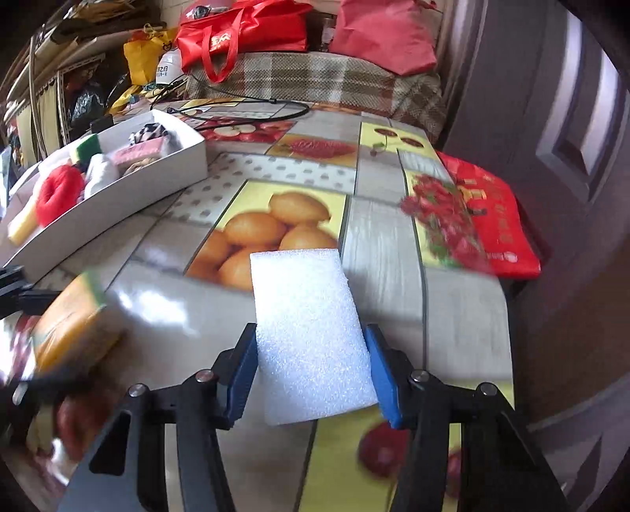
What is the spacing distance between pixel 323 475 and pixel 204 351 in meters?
0.087

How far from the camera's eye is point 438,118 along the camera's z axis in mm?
450

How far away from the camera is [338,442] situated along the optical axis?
0.299 feet

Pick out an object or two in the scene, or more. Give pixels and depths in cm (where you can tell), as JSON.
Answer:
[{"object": "table", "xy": [378, 252], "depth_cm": 16.8}, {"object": "pink packet", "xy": [138, 154], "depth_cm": 19.1}, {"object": "yellow-and-green sponge", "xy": [88, 146]}]

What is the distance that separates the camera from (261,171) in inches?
9.03

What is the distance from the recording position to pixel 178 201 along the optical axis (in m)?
0.193

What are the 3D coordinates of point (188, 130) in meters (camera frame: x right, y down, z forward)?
(-0.135, -0.148, 0.207)

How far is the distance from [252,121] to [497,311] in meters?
0.412

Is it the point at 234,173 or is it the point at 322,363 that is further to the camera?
the point at 234,173

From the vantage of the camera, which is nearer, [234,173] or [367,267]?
[367,267]

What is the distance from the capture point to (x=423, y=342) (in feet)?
0.411

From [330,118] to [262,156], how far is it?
0.198 meters

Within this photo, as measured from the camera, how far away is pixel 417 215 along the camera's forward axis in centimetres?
20.2

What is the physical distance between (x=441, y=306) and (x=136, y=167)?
29.9 centimetres

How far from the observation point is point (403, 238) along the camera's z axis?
18.0cm

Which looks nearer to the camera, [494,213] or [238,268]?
[238,268]

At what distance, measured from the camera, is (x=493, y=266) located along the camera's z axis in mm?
338

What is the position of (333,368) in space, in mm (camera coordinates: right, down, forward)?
(9, 45, 101)
